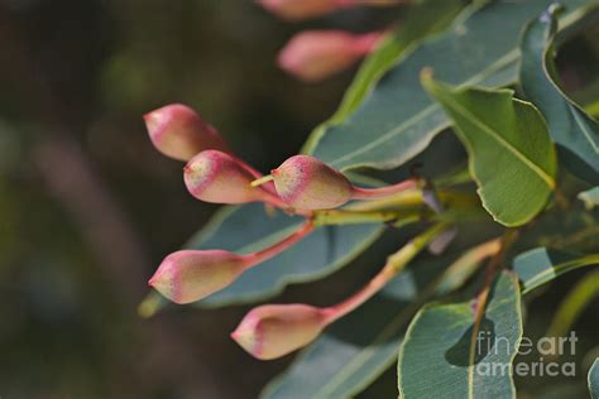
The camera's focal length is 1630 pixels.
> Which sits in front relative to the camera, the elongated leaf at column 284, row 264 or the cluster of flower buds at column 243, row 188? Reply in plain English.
Closer: the cluster of flower buds
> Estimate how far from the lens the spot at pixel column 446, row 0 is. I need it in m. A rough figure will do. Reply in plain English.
Looks like 0.38 metres.
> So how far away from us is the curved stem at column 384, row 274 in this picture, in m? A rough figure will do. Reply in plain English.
Around 0.31 metres.
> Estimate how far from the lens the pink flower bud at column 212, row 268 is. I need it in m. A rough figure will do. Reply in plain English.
It's roughly 0.29 metres from the lens.
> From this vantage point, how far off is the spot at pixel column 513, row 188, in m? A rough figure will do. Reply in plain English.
0.28 metres.
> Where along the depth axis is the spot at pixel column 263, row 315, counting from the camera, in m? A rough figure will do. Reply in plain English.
It's about 0.29 metres away.
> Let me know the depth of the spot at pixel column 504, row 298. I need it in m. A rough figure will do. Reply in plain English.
0.29 metres, roughly.
